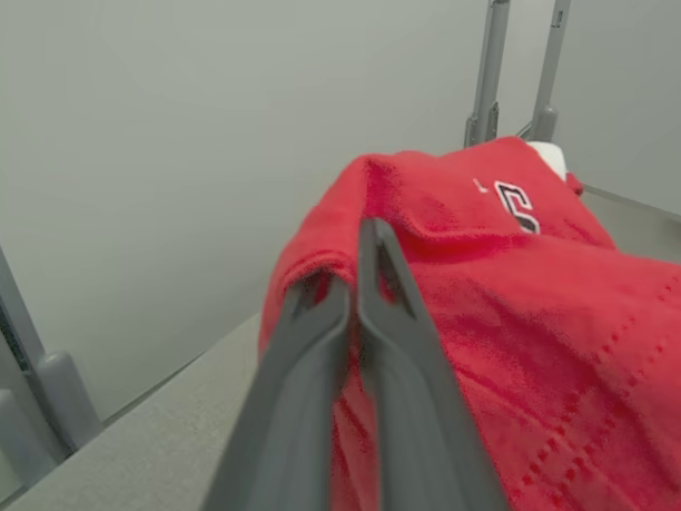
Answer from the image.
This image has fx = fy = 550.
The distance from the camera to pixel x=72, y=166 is 57.6 centimeters.
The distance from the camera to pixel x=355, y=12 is 74.1 centimeters.
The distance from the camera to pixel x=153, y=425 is 46.2 centimeters.
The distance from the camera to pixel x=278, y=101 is 72.2 centimeters.
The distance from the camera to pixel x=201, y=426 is 45.5 centimeters.
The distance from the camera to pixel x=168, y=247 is 71.5 centimeters.
